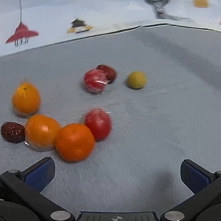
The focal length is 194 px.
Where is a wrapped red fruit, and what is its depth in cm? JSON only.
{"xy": [95, 81], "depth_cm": 24.8}
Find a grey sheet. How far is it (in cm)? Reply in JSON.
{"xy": [197, 109], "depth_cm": 23.6}
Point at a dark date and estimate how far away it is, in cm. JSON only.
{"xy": [13, 132], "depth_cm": 19.0}
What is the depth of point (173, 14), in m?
0.48
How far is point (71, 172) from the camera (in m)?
0.17
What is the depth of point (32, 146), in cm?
18.5
